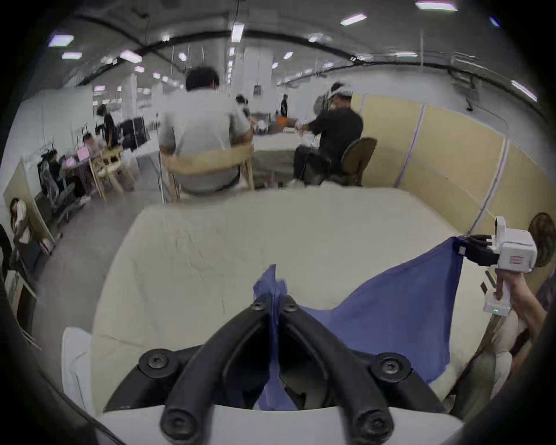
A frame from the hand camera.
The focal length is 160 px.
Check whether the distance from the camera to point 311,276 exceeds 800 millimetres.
No.
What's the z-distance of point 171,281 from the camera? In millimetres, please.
424 millimetres.
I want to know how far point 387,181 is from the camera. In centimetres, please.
168 centimetres.
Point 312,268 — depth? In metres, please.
0.51 metres.
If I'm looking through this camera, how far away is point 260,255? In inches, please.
21 inches.
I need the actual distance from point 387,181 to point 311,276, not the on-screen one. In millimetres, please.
1840 millimetres.
